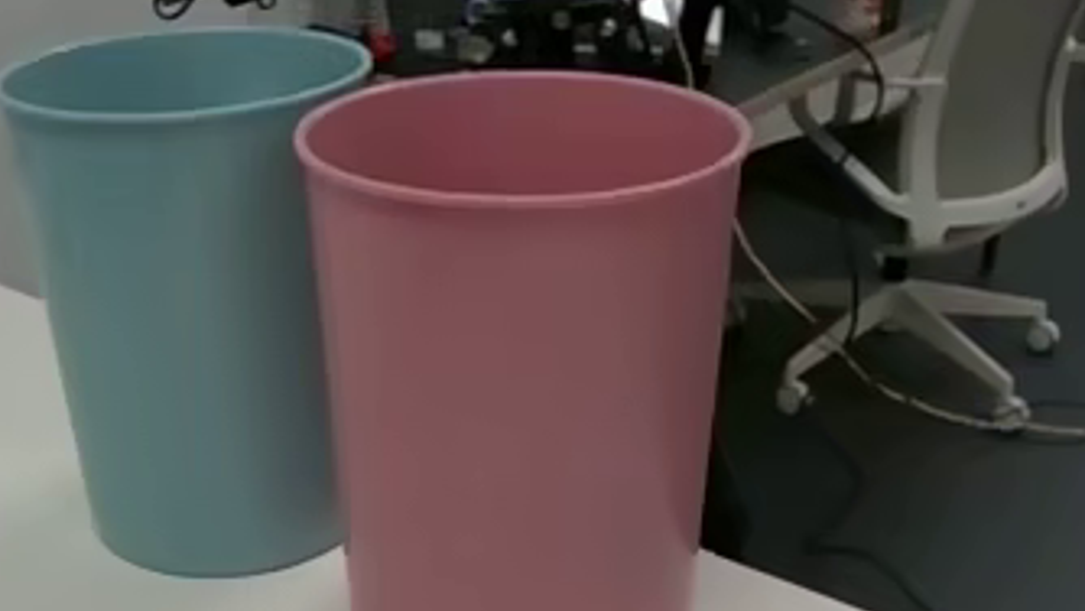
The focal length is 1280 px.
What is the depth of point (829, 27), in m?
2.036
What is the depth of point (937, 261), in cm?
310.0
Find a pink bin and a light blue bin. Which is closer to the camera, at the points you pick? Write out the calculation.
Pink bin: pixel (521, 398), depth: about 43.1 cm
Light blue bin: pixel (177, 300), depth: about 53.1 cm
Comparison: 43.1 < 53.1
Closer: pink bin
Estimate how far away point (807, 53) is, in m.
1.972
